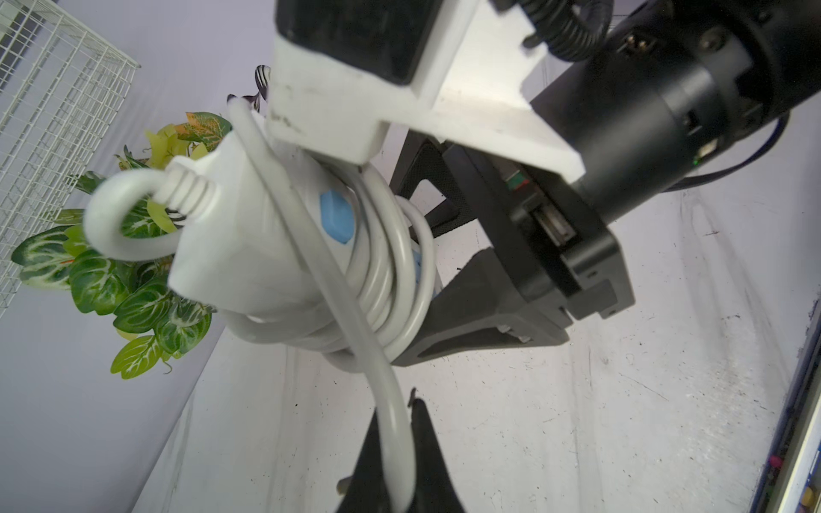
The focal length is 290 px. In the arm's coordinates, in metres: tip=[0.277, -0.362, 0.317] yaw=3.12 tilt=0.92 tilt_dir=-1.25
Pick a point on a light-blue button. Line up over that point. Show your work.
Light-blue button: pixel (335, 207)
Where the gripper would land: (404, 415)
Error right in the image ≈ -0.017 m
Error up in the image ≈ 0.067 m
Image right, in the arm's axes = (cos(yaw), sin(yaw)) = (cos(3.12), sin(3.12)) = (-1.000, 0.022)
Image up, in the arm's axes = (-sin(yaw), cos(yaw)) = (-0.022, -1.000)
Move = error right × image right + error up × image up = -0.017 × (-1.000, 0.022) + 0.067 × (-0.022, -1.000) = (0.016, -0.067) m
Goal = tip + move = (0.277, -0.362) + (0.016, -0.067) = (0.293, -0.429) m
Distance to move = √(0.016² + (-0.067)²) = 0.069 m
Lined up to begin with (within 0.02 m)? 0.069 ≥ 0.02, so no
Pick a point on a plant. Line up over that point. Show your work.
Plant: pixel (163, 323)
Where the gripper would land: (404, 415)
Error right in the image ≈ -0.301 m
Error up in the image ≈ 0.061 m
Image right, in the arm's axes = (cos(yaw), sin(yaw)) = (cos(3.12), sin(3.12)) = (-1.000, 0.022)
Image up, in the arm's axes = (-sin(yaw), cos(yaw)) = (-0.022, -1.000)
Move = error right × image right + error up × image up = -0.301 × (-1.000, 0.022) + 0.061 × (-0.022, -1.000) = (0.300, -0.068) m
Goal = tip + move = (0.277, -0.362) + (0.300, -0.068) = (0.577, -0.430) m
Distance to move = √(0.300² + (-0.068)²) = 0.308 m
Lined up to begin with (within 0.02 m)? 0.308 ≥ 0.02, so no
